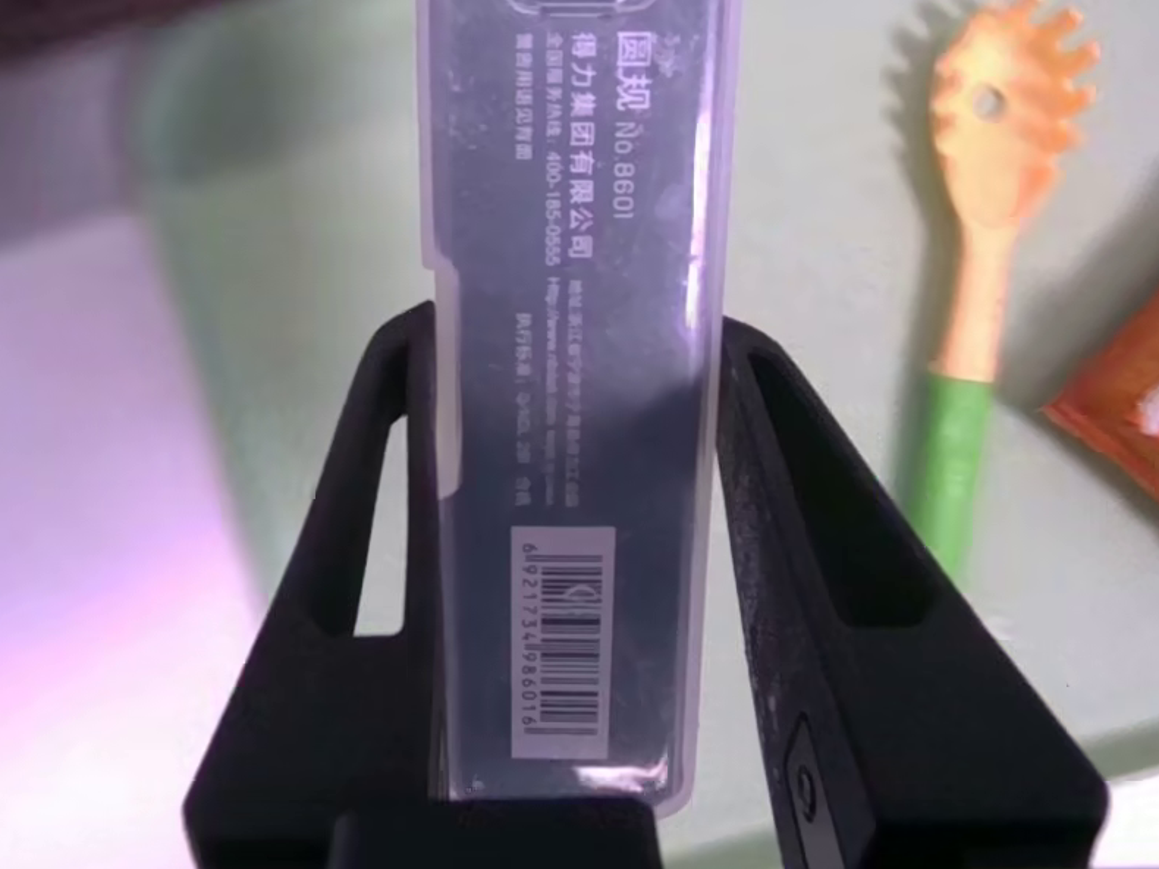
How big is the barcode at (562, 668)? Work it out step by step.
Real span ≈ 4.0 cm
Endpoints: (562, 527), (562, 759)
Apparent span = 759 - 527 = 232 px
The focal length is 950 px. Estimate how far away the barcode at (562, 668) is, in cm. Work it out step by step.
Distance from the camera = focal length × real span / apparent span = 950 × 4.0 / 232 = 16.4 cm
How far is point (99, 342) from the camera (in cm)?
26.1
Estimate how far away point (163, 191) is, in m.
0.258
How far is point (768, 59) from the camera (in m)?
0.255
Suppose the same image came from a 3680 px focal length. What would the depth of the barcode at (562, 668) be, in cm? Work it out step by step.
Distance from the camera = focal length × real span / apparent span = 3680 × 4.0 / 232 = 63.4 cm
